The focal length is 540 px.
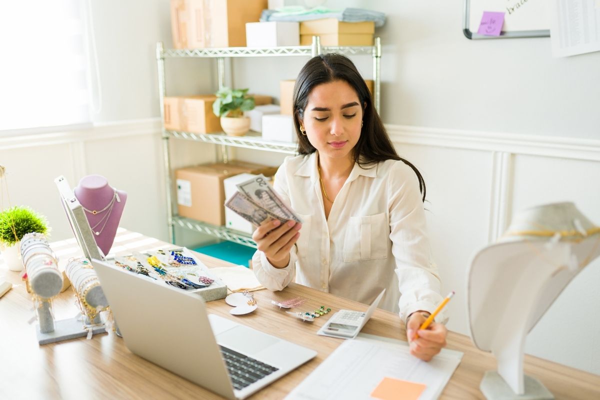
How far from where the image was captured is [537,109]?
221 cm

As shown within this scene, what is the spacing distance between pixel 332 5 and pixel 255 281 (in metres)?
1.72

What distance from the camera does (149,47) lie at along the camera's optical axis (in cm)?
311

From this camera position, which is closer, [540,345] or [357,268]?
[357,268]

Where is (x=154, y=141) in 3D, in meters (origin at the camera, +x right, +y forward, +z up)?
(-0.87, 3.25, 0.35)

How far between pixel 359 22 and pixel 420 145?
25.0 inches

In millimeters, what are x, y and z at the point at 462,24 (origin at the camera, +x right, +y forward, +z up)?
(698, 2320, 753)

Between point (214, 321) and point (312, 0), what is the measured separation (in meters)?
1.82

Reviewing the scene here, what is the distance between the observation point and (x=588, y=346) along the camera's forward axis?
2234 millimetres

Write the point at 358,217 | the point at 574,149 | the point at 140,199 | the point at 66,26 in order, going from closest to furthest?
the point at 358,217 < the point at 574,149 < the point at 66,26 < the point at 140,199

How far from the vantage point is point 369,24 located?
2.52 m

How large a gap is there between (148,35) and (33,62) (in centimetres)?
68

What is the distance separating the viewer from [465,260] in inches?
99.2

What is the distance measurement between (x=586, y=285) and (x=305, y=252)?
4.13 feet

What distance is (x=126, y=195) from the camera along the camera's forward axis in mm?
1728

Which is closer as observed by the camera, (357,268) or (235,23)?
(357,268)

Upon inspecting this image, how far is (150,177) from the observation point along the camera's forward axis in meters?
3.27

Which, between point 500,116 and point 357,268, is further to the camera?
point 500,116

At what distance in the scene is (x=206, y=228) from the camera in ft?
10.5

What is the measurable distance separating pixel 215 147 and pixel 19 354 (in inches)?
96.7

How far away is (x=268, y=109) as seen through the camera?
2.96 m

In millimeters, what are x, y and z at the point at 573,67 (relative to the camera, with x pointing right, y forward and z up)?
(1059, 2094, 512)

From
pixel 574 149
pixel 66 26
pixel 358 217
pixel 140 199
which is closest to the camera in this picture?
pixel 358 217
